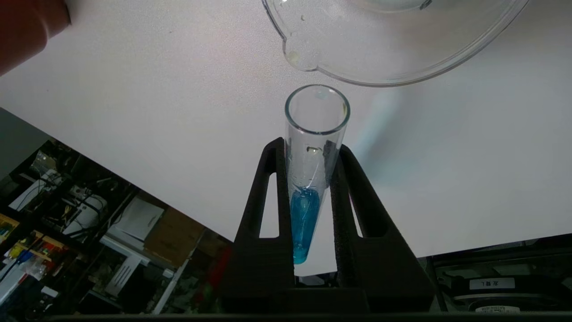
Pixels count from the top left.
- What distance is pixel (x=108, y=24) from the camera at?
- Roughly 21.0 cm.
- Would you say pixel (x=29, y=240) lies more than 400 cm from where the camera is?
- No.
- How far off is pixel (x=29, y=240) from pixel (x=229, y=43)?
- Roughly 199.2 cm.
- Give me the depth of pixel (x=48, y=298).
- Roughly 199.8 cm.
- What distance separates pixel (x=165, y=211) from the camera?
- Roughly 239.6 cm.
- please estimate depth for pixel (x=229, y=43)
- Roughly 18.5 cm.
